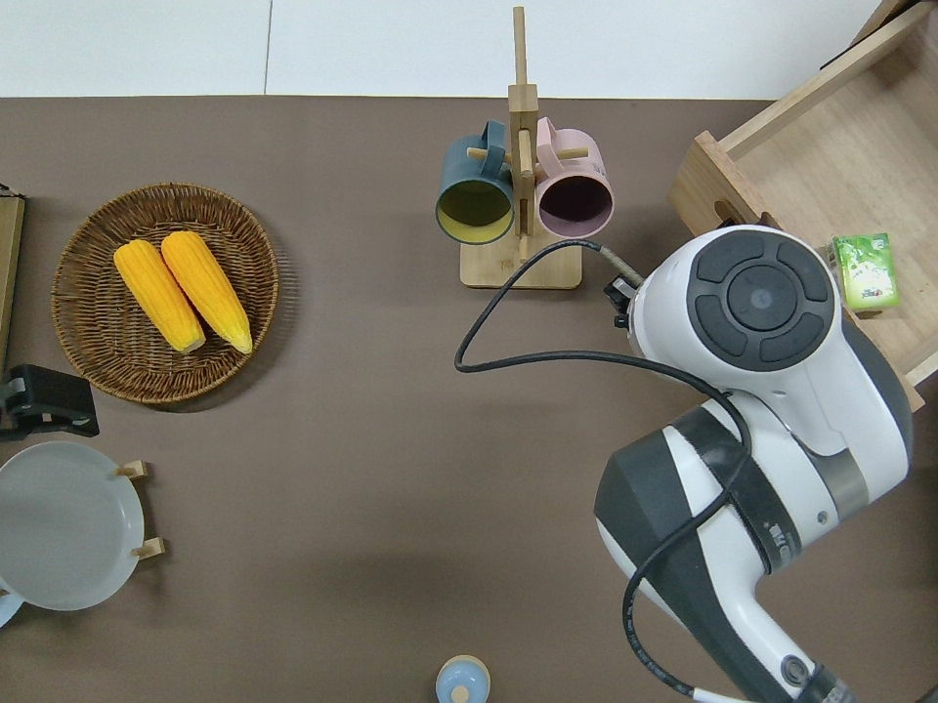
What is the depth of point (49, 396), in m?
0.434
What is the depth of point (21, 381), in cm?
42.3
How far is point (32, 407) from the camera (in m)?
0.425
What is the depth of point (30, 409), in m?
0.430
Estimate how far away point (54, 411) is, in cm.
44.6
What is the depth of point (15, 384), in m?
0.423
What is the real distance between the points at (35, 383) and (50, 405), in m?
0.017
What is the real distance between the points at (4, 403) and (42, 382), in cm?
2.3
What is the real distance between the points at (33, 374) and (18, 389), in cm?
1.3
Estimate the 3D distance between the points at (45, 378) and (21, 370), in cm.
1.6
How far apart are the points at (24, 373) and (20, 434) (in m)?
0.049
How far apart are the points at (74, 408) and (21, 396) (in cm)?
3.8
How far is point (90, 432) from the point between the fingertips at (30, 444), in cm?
5.1
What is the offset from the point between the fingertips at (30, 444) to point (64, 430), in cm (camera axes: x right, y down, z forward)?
4.7, -1.5, -3.0
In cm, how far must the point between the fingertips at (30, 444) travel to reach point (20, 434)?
8.0
